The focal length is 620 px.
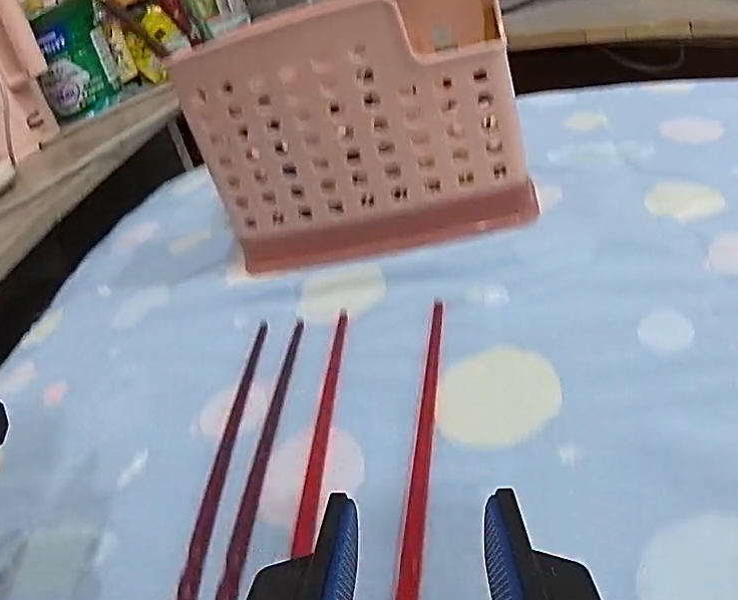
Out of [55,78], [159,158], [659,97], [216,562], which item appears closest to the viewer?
[216,562]

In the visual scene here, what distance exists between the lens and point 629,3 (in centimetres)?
66.1

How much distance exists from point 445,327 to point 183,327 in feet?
0.547

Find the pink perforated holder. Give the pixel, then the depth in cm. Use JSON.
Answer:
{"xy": [356, 169], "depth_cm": 34.1}

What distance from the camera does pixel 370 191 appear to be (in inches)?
13.70

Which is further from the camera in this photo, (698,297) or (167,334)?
(167,334)

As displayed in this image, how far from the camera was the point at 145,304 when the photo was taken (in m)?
0.406

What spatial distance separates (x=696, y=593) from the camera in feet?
0.500

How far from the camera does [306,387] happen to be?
0.934ft

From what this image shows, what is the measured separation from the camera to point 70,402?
1.112 ft

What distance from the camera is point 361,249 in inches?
14.51

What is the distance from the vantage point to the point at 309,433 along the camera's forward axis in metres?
0.260

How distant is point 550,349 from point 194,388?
0.586ft

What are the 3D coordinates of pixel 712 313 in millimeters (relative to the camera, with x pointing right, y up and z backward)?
(150, -3, -244)

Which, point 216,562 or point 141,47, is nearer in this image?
point 216,562

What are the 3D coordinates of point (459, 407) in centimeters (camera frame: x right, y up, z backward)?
(3.7, -4.3, -24.7)

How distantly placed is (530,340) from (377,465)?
0.088m

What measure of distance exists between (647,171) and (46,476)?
0.396 m
